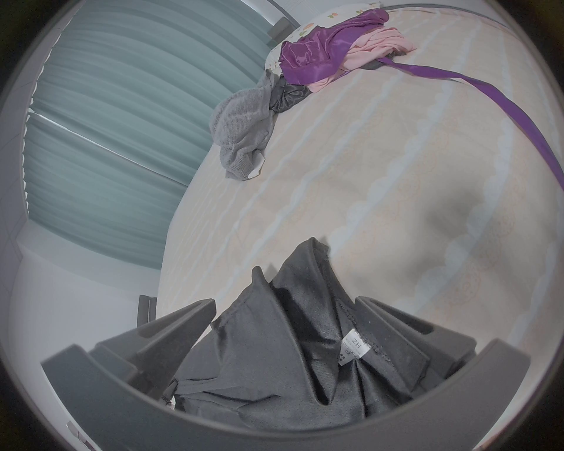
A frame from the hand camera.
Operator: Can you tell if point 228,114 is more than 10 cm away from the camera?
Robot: yes
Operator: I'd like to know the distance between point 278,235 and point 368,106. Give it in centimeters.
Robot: 19.8 cm
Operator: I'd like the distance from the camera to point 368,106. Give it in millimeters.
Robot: 143 mm
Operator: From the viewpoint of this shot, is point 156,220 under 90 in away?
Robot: yes
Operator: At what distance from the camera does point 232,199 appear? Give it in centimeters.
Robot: 30.7 cm
